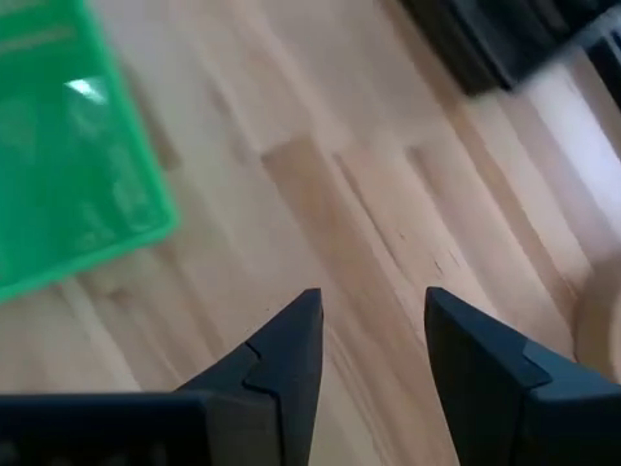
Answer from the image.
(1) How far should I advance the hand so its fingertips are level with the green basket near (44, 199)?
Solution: 14.3 centimetres.
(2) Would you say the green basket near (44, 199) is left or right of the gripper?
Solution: Left.
